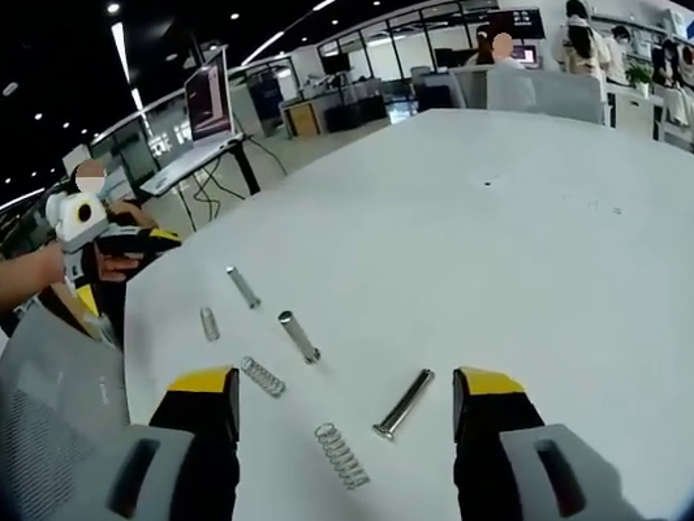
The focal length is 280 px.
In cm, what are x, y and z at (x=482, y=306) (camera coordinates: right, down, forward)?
(12.8, 4.3, 23.7)

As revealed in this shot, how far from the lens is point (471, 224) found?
35.2 centimetres

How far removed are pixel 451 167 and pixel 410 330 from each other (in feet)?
1.43

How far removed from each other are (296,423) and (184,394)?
0.14 meters

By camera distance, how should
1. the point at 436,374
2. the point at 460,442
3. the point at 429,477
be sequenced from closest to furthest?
1. the point at 460,442
2. the point at 429,477
3. the point at 436,374

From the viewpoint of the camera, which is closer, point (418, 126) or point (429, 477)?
point (429, 477)

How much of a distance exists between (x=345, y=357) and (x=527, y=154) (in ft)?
2.07

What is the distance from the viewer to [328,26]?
4211 millimetres

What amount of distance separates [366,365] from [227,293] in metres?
0.24

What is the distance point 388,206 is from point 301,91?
5152mm

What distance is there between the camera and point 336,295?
1.004ft

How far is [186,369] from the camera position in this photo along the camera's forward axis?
0.26 meters

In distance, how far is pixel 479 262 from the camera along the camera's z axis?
28.6 cm

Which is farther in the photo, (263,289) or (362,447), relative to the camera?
(263,289)

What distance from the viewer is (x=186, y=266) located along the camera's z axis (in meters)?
0.47

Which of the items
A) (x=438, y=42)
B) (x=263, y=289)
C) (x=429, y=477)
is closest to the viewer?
(x=429, y=477)

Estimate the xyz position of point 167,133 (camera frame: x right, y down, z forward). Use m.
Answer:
(-3.287, -2.363, 3.916)

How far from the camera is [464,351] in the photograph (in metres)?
0.20

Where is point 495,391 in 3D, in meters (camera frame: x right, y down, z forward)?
(0.053, 0.046, 0.080)

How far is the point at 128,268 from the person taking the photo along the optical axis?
28.4 cm

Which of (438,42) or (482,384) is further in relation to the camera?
(438,42)

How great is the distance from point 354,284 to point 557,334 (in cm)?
22.2

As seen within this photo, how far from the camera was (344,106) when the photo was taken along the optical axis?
13.878ft
